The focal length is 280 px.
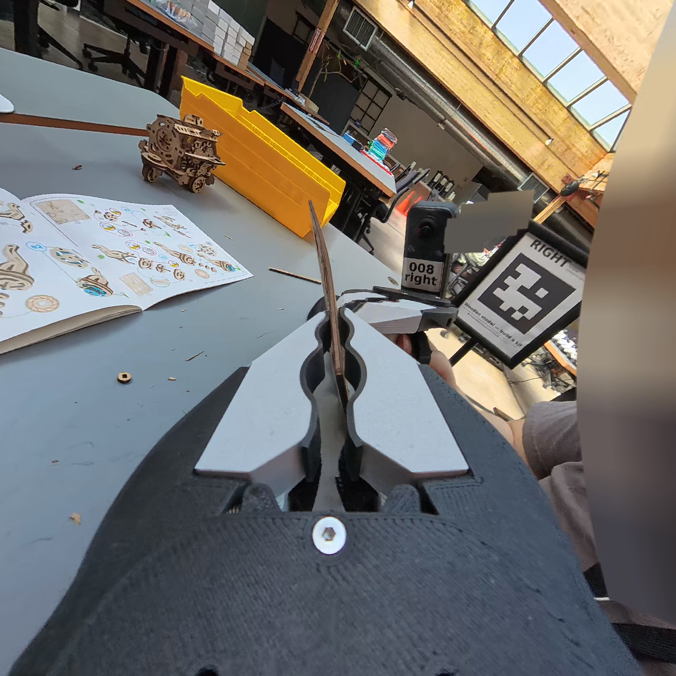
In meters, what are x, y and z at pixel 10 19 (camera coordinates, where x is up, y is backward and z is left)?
(2.036, -1.815, 2.096)

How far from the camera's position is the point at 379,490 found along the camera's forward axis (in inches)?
2.81

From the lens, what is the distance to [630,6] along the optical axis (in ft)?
9.07

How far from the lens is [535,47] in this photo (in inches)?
195.87

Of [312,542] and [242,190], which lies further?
[242,190]

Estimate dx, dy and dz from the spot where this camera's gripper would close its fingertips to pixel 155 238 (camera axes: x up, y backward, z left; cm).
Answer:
(9.0, -14.5, 19.1)

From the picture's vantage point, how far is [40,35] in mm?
2167

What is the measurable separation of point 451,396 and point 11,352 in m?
0.24

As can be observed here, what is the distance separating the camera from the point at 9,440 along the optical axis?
14.1 cm

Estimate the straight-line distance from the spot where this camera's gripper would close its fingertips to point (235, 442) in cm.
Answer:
9.5

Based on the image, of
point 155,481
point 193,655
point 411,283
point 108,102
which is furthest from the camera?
point 108,102

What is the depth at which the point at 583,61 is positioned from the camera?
4.56 metres

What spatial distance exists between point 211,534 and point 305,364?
54 mm

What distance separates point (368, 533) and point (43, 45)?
400.3 centimetres

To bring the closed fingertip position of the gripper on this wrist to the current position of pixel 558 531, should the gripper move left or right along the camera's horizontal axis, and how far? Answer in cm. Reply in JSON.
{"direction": "right", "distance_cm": 4.2}

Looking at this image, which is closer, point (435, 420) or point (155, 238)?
point (435, 420)

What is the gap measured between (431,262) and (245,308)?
0.20m

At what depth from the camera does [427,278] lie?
0.28m

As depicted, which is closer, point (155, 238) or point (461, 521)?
point (461, 521)

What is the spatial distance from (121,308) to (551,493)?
0.44 meters

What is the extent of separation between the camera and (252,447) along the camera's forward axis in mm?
70

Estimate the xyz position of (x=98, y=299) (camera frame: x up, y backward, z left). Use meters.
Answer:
(0.027, -0.202, 0.171)

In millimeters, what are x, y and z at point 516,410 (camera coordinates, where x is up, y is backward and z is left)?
(-719, -2818, -1775)

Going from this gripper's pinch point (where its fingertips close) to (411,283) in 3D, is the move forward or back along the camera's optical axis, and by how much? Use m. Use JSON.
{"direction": "forward", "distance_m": 0.135}

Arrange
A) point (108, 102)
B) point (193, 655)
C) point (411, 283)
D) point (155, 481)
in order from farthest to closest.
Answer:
point (108, 102) → point (411, 283) → point (155, 481) → point (193, 655)

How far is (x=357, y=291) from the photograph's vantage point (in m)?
0.24

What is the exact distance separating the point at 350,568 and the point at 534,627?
27 mm
